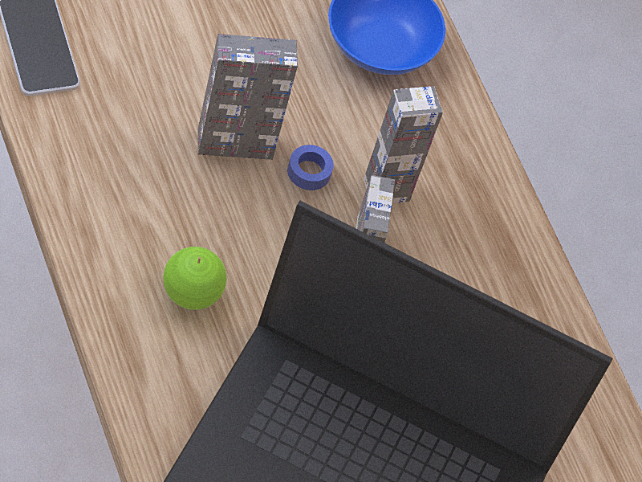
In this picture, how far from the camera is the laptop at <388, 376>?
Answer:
2.25 m
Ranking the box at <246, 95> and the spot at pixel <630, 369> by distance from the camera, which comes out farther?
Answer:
the spot at pixel <630, 369>
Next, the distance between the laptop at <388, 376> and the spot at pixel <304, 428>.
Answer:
0.11 m
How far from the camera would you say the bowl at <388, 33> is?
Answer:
2.56 m
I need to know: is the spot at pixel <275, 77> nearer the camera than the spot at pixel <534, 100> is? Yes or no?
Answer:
yes
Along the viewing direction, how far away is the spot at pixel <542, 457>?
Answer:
2.23 m
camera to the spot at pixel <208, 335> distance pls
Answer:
2.28 m
